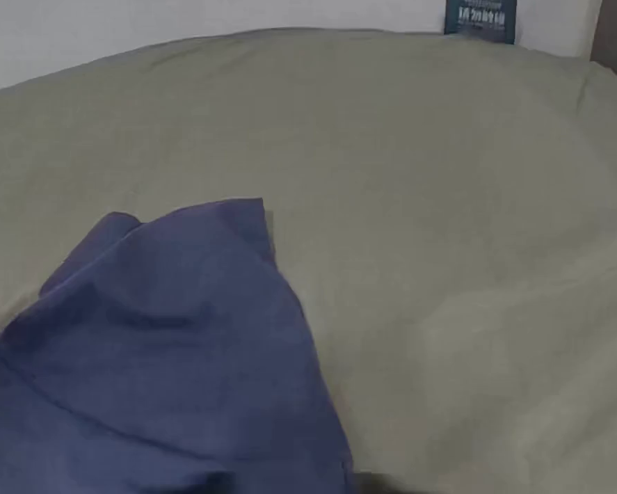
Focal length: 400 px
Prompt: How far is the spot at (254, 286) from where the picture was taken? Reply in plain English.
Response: It's about 8.5 inches away.

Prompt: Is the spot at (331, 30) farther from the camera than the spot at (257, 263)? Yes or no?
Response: yes

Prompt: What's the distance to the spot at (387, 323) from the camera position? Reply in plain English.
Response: About 8.2 inches from the camera.

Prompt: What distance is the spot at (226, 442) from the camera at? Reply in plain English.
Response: It's about 6.1 inches away.

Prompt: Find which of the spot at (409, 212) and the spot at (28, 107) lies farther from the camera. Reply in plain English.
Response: the spot at (28, 107)

